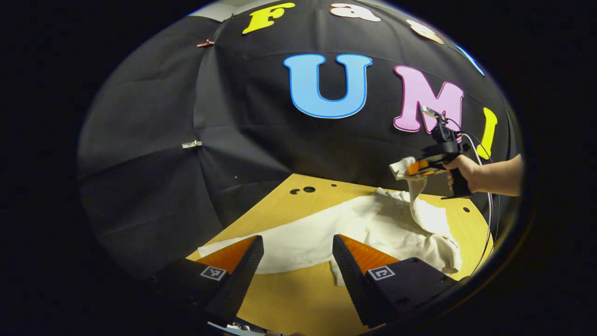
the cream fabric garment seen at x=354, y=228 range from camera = 39.1cm
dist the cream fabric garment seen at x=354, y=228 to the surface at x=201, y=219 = 69.5cm
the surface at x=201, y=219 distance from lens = 60.2cm
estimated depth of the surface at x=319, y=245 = 34.1cm
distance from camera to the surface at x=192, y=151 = 57.0cm
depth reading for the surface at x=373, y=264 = 8.0cm
